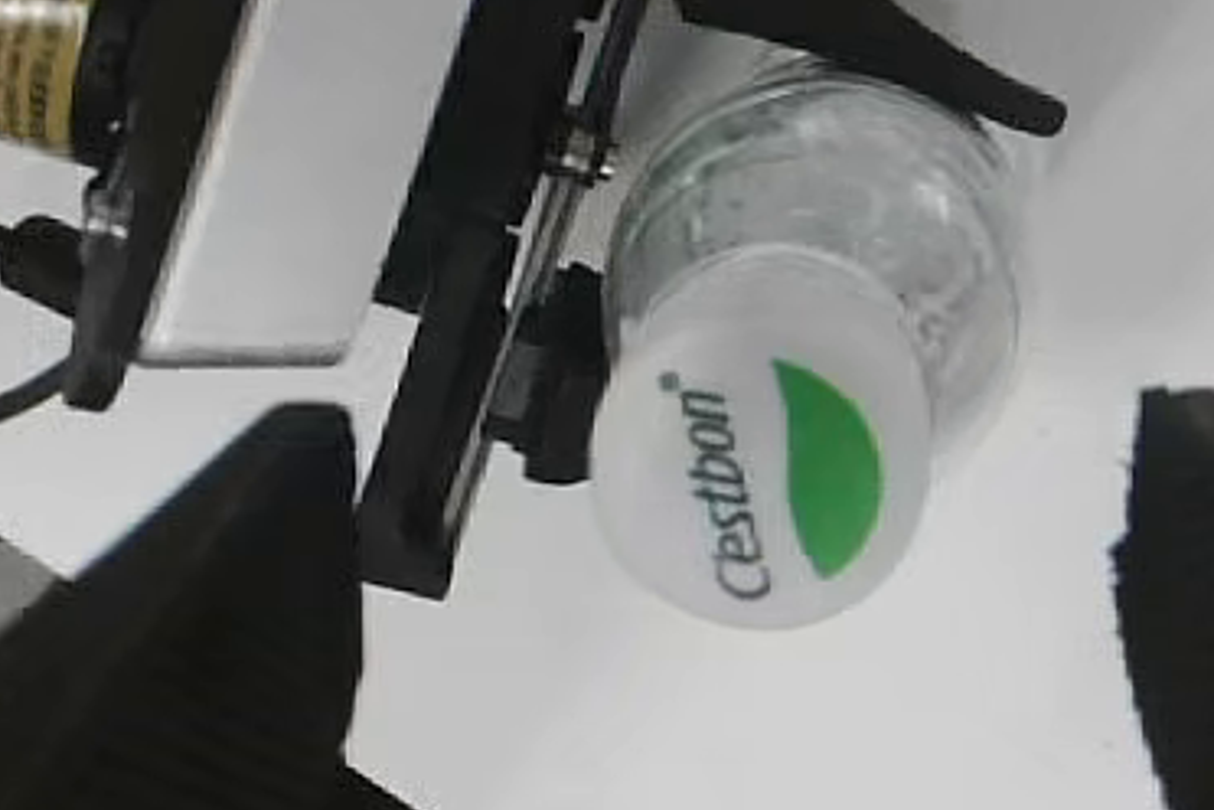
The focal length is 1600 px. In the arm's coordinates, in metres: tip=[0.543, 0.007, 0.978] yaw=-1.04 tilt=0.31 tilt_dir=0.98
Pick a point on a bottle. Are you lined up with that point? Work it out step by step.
Bottle: at (807, 298)
Spot straight below the gripper: (780, 412)
Offset right in the picture ~ 0.002 m
Offset up in the picture ~ 0.009 m
Picture right, in the arm's axes = (cos(yaw), sin(yaw)) = (cos(-1.04), sin(-1.04)) = (0.506, -0.862)
Picture up, in the arm's axes = (-sin(yaw), cos(yaw)) = (0.862, 0.506)
Move = offset right * picture right + offset up * picture up = 0.002 * (0.506, -0.862) + 0.009 * (0.862, 0.506) = (0.009, 0.003) m
New position = tip + move = (0.543, 0.007) + (0.009, 0.003) = (0.552, 0.010) m
Distance to move = sqrt(0.009**2 + 0.003**2) = 0.009 m
Lined up (within 0.02 m)? 0.009 < 0.02, so yes
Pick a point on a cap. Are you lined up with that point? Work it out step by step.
Cap: at (765, 439)
Spot straight below the gripper: (780, 412)
Offset right in the picture ~ -0.002 m
Offset up in the picture ~ -0.003 m
Picture right, in the arm's axes = (cos(yaw), sin(yaw)) = (cos(-1.04), sin(-1.04)) = (0.506, -0.862)
Picture up, in the arm's axes = (-sin(yaw), cos(yaw)) = (0.862, 0.506)
Move = offset right * picture right + offset up * picture up = -0.002 * (0.506, -0.862) + (-0.003) * (0.862, 0.506) = (-0.004, 0.000) m
New position = tip + move = (0.543, 0.007) + (-0.004, 0.000) = (0.539, 0.007) m
Distance to move = sqrt((-0.004)**2 + 0.000**2) = 0.004 m
Lined up (within 0.02 m)? 0.004 < 0.02, so yes
